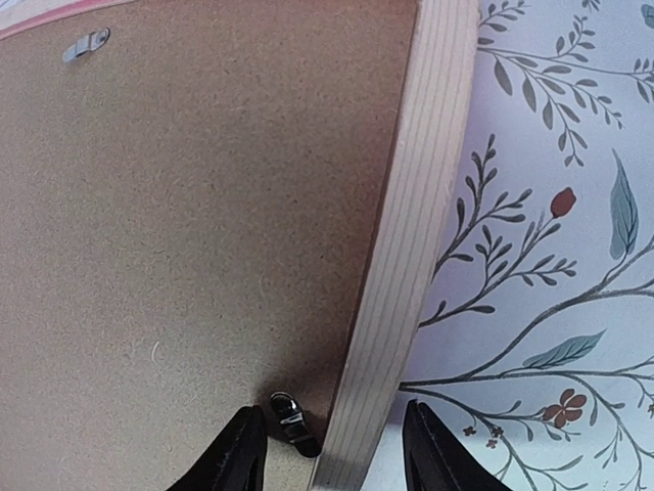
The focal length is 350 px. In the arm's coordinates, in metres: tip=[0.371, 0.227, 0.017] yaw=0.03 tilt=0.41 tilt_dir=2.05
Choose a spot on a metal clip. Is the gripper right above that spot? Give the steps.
Metal clip: at (92, 41)
Where the gripper would land: (333, 422)
Offset right in the picture ≈ -0.090 m
Offset up in the picture ≈ 0.132 m
Picture right, in the arm's axes = (cos(yaw), sin(yaw)) = (cos(0.03), sin(0.03)) = (1.000, 0.030)
Picture up, in the arm's axes = (-sin(yaw), cos(yaw)) = (-0.030, 1.000)
Move = offset right × picture right + offset up × picture up = -0.090 × (1.000, 0.030) + 0.132 × (-0.030, 1.000) = (-0.094, 0.129) m
Target = tip + move = (0.371, 0.227) + (-0.094, 0.129) = (0.277, 0.356) m
Length of the move = √((-0.094)² + 0.129²) = 0.160 m
Lined up (within 0.02 m)? 0.160 ≥ 0.02, so no
